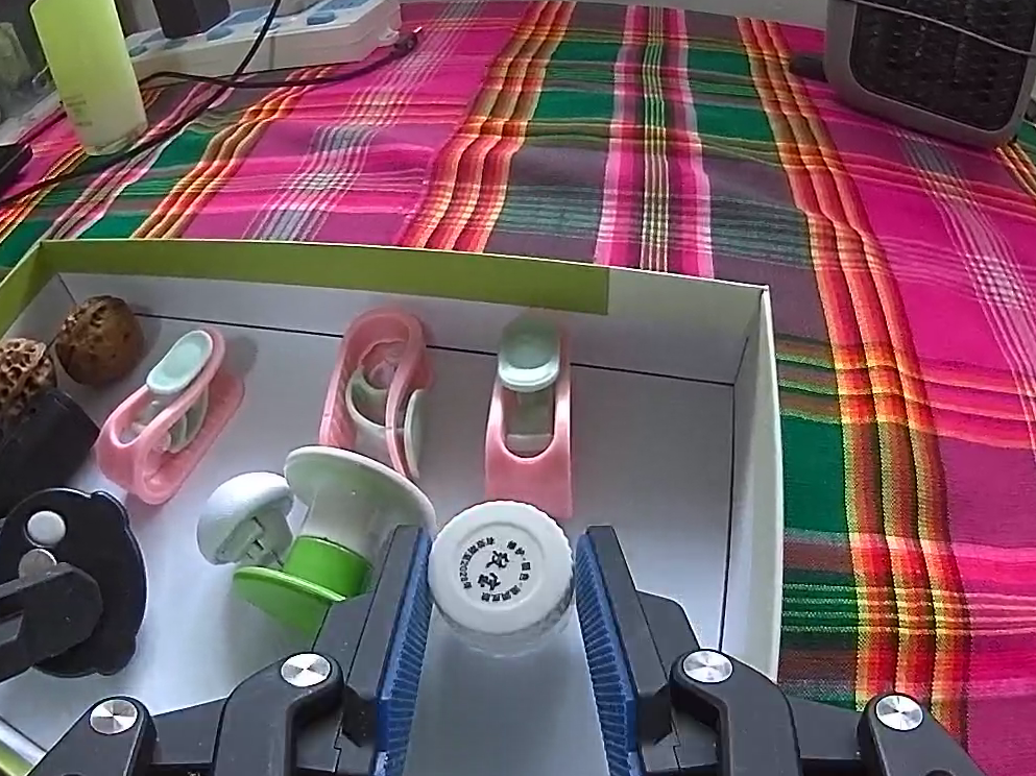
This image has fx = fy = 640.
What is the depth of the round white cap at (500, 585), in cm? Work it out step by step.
True size ≈ 2.7 cm
Endpoints: (500, 502), (500, 645)
Apparent size = 645 − 502 = 143 px
Distance = focal length × true size / apparent size = 640 × 2.7 / 143 = 12.1 cm
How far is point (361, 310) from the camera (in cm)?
17.6
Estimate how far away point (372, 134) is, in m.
0.268
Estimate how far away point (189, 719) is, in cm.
7.1
